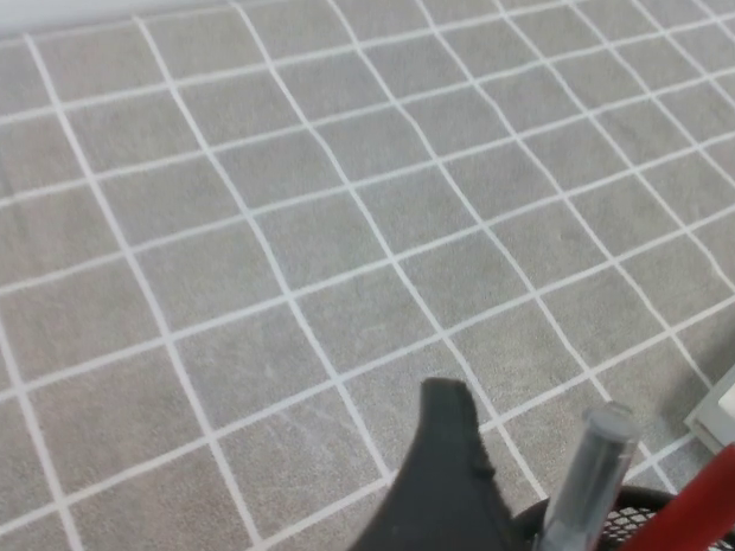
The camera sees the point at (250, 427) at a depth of 24.9 centimetres.
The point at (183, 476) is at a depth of 23.6 centimetres.
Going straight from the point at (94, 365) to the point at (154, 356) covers 2.0 centimetres.
